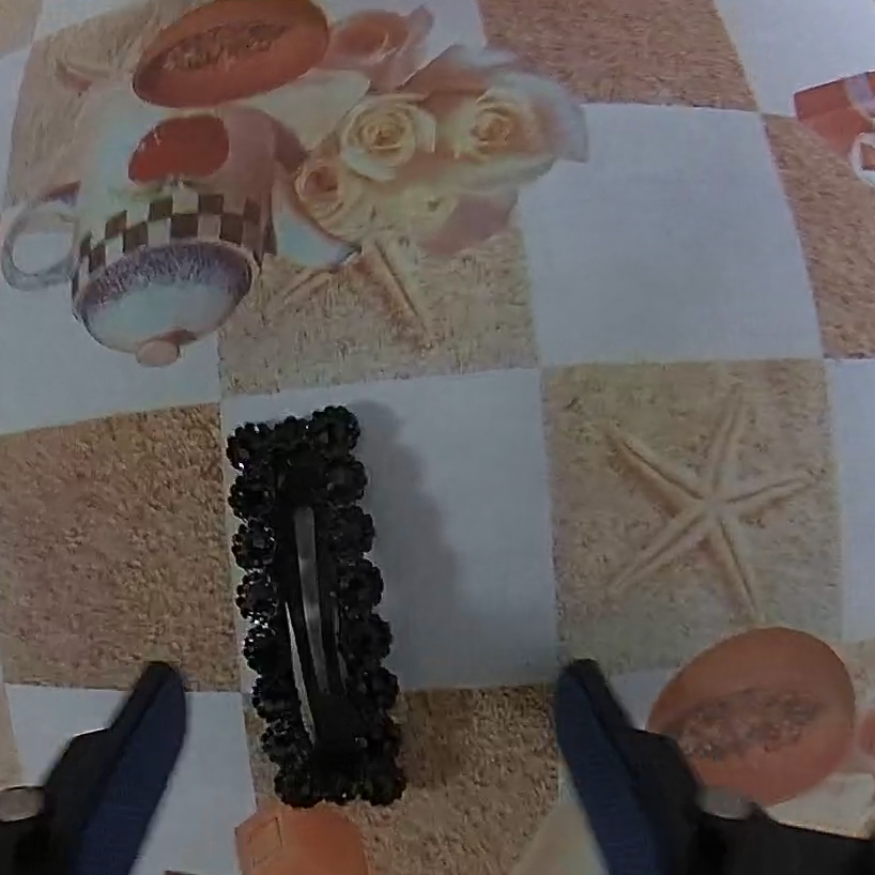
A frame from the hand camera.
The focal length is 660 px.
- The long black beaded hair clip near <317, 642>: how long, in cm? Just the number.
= 7.7
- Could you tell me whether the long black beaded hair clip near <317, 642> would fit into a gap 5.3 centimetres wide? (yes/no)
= Yes.
